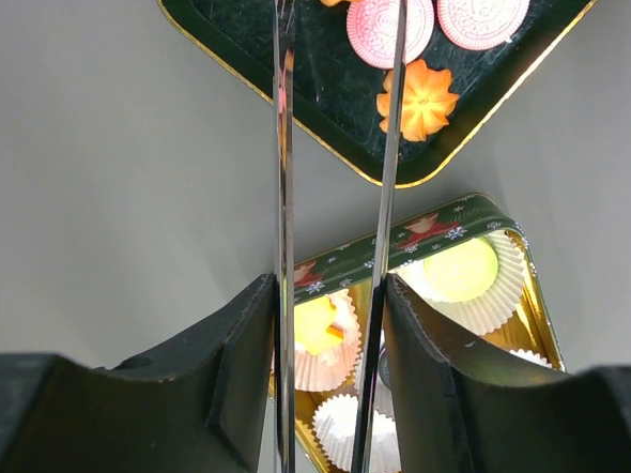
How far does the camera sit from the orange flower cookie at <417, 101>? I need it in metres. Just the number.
0.221
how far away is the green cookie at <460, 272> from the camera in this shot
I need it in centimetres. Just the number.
25.5
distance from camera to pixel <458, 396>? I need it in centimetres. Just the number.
6.1
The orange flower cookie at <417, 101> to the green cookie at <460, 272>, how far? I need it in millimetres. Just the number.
106
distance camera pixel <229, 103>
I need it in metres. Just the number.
0.247
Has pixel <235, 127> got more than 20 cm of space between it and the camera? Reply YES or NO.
YES
